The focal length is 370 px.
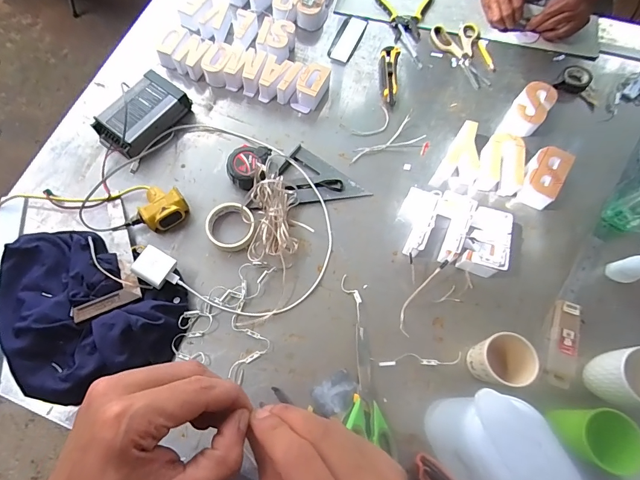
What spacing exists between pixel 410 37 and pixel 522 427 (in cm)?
84.2

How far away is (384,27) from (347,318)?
2.346 ft

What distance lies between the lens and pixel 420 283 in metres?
0.68

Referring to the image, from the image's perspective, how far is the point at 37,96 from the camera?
177.6 cm

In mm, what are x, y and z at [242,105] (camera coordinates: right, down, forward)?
(-180, -307, 841)

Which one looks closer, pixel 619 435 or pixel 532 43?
pixel 619 435

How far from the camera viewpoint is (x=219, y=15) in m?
0.87

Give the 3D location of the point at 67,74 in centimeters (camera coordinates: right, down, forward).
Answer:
(-131.7, -86.1, 182.0)

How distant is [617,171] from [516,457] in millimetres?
660

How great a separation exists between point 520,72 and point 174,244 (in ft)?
2.83

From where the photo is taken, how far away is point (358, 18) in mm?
934

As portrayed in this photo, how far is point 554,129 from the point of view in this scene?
33.04 inches

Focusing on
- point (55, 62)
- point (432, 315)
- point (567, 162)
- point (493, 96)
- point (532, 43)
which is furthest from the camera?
point (55, 62)

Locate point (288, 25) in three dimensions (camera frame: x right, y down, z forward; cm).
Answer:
(-7.7, -49.4, 85.5)

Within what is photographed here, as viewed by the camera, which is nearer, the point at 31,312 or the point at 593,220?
the point at 31,312

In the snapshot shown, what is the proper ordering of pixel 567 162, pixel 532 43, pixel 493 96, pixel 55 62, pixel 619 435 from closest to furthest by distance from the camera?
pixel 619 435 < pixel 567 162 < pixel 493 96 < pixel 532 43 < pixel 55 62

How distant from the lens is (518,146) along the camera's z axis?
779 mm

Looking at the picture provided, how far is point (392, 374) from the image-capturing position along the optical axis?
62.3 centimetres

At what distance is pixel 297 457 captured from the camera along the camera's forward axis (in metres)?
0.19

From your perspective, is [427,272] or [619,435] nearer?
[619,435]

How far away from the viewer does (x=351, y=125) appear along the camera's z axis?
807 millimetres

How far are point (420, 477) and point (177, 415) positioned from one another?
0.47 meters

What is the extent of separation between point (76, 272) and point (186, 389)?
1.819 feet
